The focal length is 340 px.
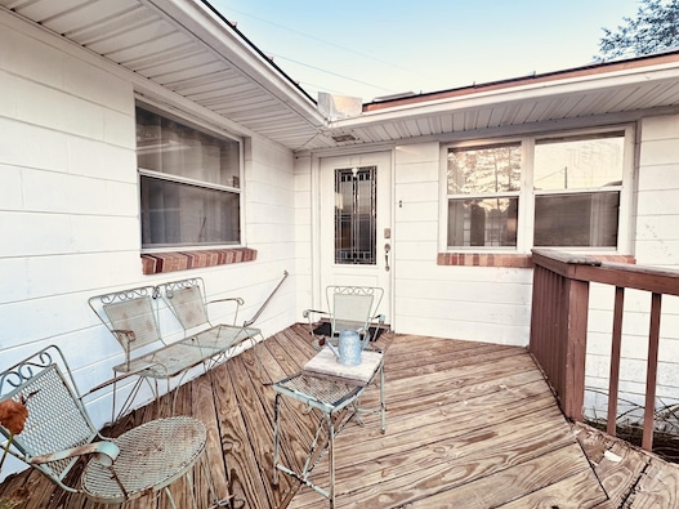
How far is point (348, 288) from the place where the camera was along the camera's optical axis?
3954mm

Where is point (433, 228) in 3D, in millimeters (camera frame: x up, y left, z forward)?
(287, -1033, 3920)

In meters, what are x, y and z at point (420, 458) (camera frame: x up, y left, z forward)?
(-1.08, -0.42, 1.85)

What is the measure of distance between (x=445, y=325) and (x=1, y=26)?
4.18 m

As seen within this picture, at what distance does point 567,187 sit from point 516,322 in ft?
4.76

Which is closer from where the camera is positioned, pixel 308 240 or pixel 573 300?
pixel 573 300

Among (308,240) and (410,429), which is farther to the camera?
(308,240)

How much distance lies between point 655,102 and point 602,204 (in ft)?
3.00

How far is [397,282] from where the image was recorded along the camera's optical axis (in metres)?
4.10

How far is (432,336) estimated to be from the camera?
3978 mm

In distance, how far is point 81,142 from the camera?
77.6 inches

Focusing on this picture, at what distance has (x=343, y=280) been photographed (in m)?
4.40

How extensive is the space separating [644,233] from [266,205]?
3.64 m

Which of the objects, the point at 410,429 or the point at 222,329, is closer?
the point at 410,429

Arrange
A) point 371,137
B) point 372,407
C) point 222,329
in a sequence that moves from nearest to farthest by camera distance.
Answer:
point 372,407, point 222,329, point 371,137

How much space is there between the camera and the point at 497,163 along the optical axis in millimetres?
3809

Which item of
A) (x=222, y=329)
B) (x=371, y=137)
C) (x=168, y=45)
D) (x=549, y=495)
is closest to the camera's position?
(x=549, y=495)

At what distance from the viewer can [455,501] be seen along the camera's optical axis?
157 centimetres

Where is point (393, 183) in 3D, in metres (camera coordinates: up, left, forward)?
(0.82, -0.61, 4.04)

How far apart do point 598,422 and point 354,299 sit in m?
2.33

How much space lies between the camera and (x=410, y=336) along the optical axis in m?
3.98

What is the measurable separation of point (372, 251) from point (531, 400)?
2.24m

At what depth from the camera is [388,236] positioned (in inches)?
163
